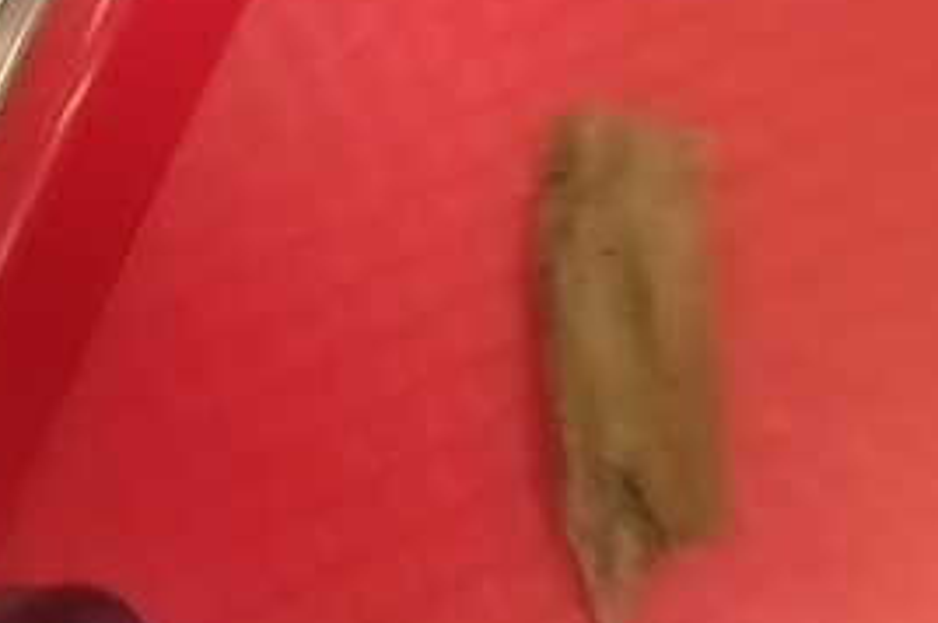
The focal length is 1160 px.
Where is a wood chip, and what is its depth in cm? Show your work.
Location: (631, 351)
Edges: (614, 118), (644, 583)
Apparent span = √((644 − 614)² + (583 − 118)²) = 466 px
Physical span ≈ 6.4 cm
Distance from the camera = focal length × physical span ÷ apparent span = 1160 × 6.4 ÷ 466 = 15.9 cm
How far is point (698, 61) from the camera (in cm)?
17.2
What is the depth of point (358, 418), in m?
0.159
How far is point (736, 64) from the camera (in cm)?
17.2
